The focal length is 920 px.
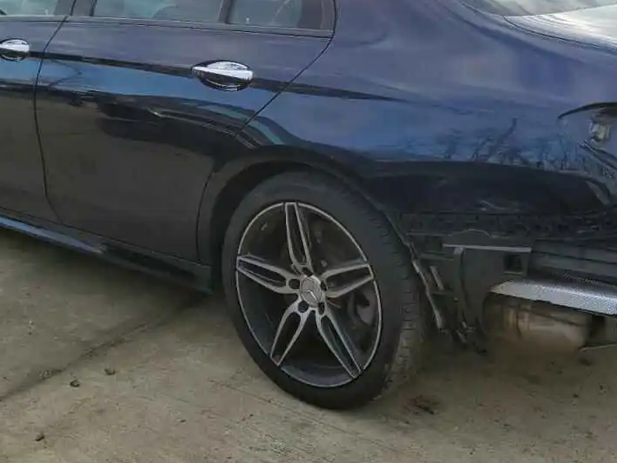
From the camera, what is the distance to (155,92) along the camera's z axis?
3.17m

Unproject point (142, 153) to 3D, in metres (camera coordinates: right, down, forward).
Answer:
(-0.59, -0.28, 3.27)

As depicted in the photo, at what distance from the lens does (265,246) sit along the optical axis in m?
3.07

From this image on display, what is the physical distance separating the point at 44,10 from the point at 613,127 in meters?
2.37

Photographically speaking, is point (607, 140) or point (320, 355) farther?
point (320, 355)

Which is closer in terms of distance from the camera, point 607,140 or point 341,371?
point 607,140

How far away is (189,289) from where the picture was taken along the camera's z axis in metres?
3.99

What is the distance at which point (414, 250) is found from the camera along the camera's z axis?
268cm

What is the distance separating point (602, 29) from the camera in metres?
2.60

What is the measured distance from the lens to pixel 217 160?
9.97 feet

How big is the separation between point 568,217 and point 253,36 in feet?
3.95

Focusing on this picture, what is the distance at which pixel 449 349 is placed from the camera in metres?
3.36

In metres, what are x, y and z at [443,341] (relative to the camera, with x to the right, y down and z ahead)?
(0.42, 0.34, 2.91)

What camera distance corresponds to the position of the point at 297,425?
3006 mm

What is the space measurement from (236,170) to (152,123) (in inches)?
15.8

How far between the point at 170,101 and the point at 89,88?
44 cm

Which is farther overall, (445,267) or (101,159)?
(101,159)

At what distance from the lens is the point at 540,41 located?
8.15ft

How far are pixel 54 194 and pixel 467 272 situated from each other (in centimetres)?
185

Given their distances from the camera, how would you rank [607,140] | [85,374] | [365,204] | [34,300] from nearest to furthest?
[607,140] < [365,204] < [85,374] < [34,300]

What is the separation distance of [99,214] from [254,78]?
0.99 m

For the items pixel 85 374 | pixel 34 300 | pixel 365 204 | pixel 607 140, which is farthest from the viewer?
pixel 34 300

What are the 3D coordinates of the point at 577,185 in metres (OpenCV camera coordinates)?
(0.69, -0.12, 2.37)
